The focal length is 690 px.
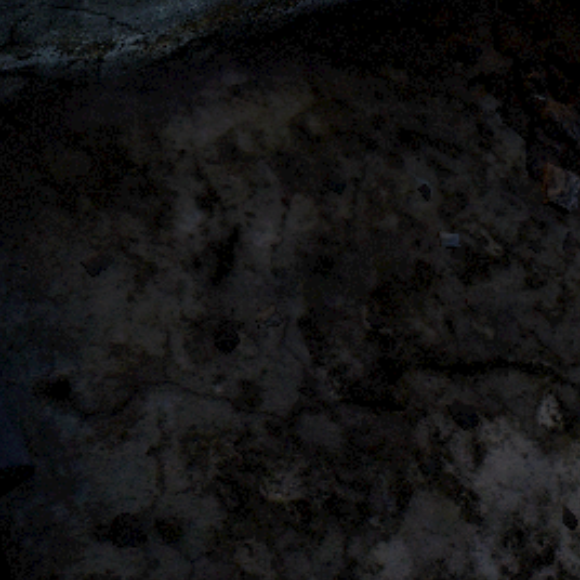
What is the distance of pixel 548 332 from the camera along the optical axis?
4889mm

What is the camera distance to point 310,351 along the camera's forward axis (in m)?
4.25

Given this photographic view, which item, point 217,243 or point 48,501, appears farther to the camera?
point 217,243

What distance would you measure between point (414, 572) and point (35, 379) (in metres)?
2.23

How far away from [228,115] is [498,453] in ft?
8.83

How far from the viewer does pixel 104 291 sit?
12.9 ft

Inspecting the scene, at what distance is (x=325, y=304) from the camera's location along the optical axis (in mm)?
4388

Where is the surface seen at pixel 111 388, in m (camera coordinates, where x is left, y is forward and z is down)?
(0.96, 3.79, 0.49)

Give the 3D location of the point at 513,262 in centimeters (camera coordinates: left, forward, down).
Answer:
(-155, 499, -23)

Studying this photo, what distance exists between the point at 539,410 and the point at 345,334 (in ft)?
4.39

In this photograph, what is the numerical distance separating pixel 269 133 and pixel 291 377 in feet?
5.42

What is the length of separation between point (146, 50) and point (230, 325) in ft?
6.07

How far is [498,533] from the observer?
4.29m

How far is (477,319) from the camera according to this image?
4730 mm

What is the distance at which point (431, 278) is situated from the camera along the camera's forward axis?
4715mm

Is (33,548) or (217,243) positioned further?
(217,243)

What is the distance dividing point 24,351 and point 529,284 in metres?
3.32

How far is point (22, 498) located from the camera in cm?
349

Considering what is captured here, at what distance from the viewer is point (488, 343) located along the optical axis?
4.69m

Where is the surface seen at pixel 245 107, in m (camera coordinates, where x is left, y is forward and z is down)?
(0.31, 4.67, -1.29)
